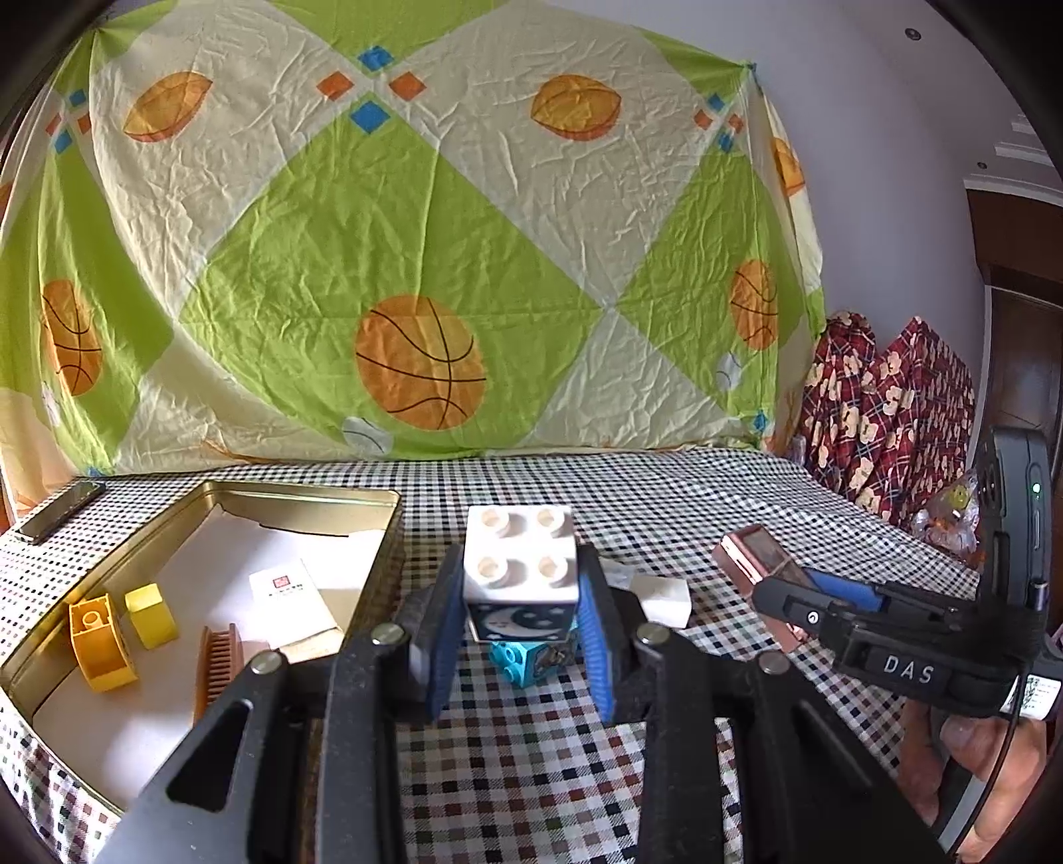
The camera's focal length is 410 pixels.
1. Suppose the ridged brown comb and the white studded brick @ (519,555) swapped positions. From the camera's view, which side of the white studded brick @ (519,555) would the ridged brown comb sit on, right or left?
Right.
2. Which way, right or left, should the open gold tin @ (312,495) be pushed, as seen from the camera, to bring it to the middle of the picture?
Right.
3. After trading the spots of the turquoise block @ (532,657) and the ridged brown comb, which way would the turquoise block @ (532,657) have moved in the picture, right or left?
Left.
